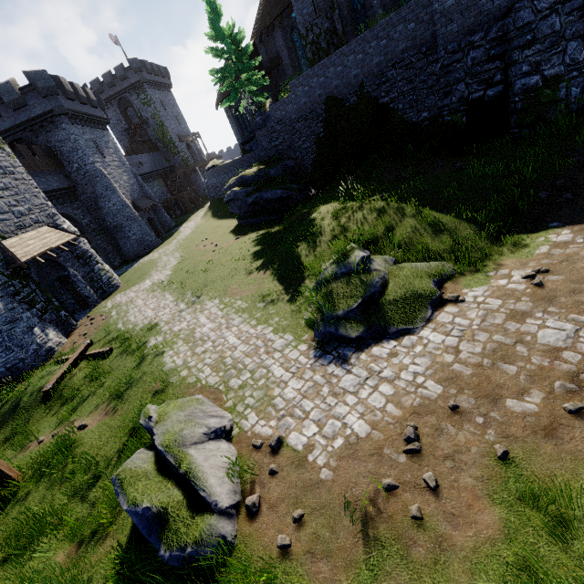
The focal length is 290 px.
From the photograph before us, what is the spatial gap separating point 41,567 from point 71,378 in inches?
305

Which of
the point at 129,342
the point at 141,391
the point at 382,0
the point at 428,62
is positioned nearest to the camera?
the point at 141,391

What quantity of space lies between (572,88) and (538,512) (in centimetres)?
1355

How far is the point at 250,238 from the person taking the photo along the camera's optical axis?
64.1 feet

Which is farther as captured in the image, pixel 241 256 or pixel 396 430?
pixel 241 256

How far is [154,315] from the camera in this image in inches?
576

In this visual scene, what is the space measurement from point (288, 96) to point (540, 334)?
21.4 m

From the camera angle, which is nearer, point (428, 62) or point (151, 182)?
point (428, 62)

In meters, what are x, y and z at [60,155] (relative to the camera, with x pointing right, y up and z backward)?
(-22.01, 12.98, -27.78)

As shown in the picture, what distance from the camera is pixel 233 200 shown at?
24688 millimetres

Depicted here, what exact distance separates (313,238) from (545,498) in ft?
38.2

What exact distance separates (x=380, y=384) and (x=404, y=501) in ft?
7.25

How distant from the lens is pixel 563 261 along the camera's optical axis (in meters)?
6.79

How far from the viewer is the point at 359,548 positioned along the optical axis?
4000mm

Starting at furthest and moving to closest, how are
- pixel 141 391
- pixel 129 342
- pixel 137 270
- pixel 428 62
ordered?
1. pixel 137 270
2. pixel 428 62
3. pixel 129 342
4. pixel 141 391

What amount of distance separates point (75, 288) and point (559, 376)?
24.4m

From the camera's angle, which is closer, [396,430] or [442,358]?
[396,430]

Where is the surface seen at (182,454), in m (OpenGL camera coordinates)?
(-2.03, -3.01, -5.40)

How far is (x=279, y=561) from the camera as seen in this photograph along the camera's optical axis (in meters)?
4.16

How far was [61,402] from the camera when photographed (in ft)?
34.5

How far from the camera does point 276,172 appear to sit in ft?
75.7

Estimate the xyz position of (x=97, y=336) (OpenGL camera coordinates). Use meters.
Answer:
(-10.09, -2.29, -15.12)

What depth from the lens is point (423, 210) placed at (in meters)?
11.0
